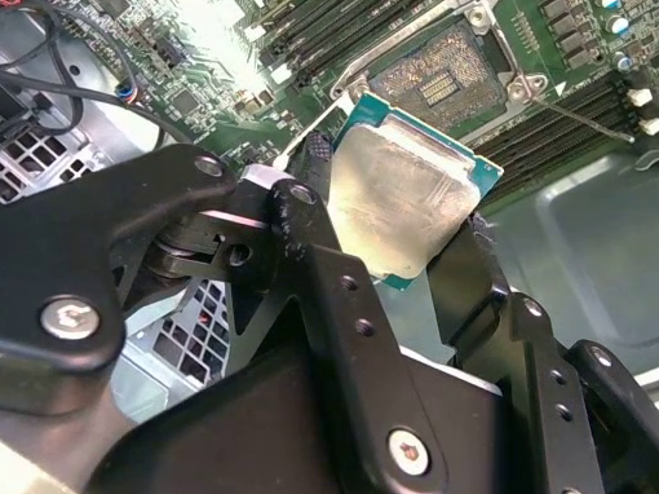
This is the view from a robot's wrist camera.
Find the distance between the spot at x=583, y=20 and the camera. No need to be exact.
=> The camera is 25 centimeters from the spot at x=583, y=20.
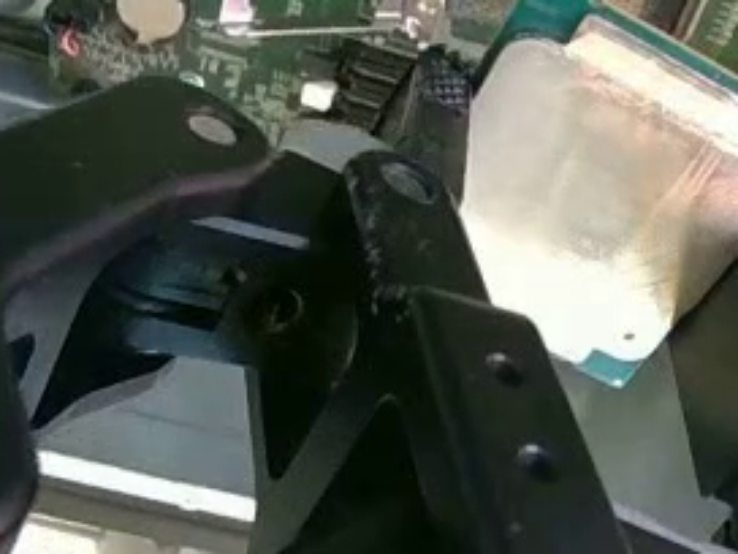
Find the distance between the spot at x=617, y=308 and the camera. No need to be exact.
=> The camera is 15 centimeters from the spot at x=617, y=308.
